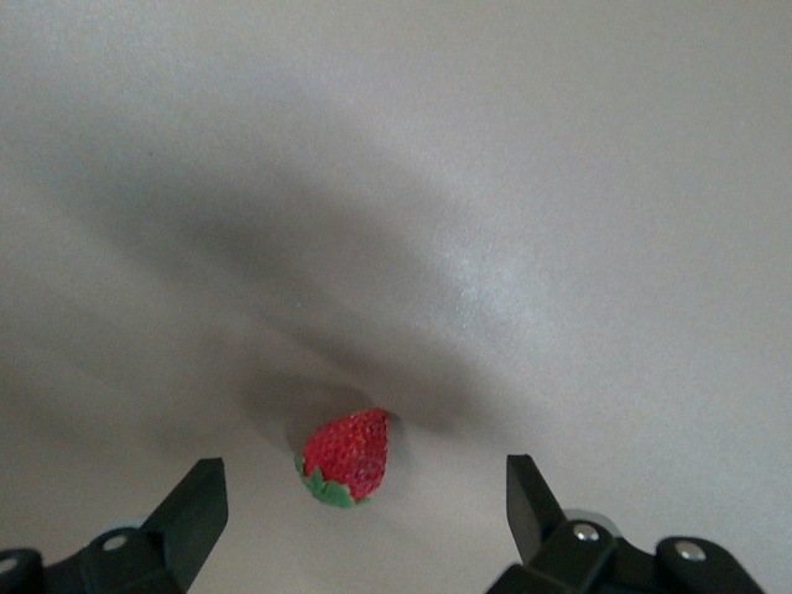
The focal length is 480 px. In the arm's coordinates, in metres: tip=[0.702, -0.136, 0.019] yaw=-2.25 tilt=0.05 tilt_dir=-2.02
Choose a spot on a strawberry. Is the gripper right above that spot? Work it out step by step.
Strawberry: at (339, 464)
Where the gripper would land: (367, 473)
Gap right in the image ≈ -0.009 m
Gap up in the image ≈ 0.005 m
Image right, in the arm's axes = (cos(yaw), sin(yaw)) = (cos(-2.25), sin(-2.25)) = (-0.628, -0.778)
Image up, in the arm's axes = (-sin(yaw), cos(yaw)) = (0.778, -0.628)
Move = gap right × image right + gap up × image up = -0.009 × (-0.628, -0.778) + 0.005 × (0.778, -0.628) = (0.010, 0.004) m
Goal = tip + move = (0.702, -0.136) + (0.010, 0.004) = (0.712, -0.132) m
Distance to move = √(0.010² + 0.004²) = 0.011 m
Lined up (within 0.02 m)? 0.011 < 0.02, so yes
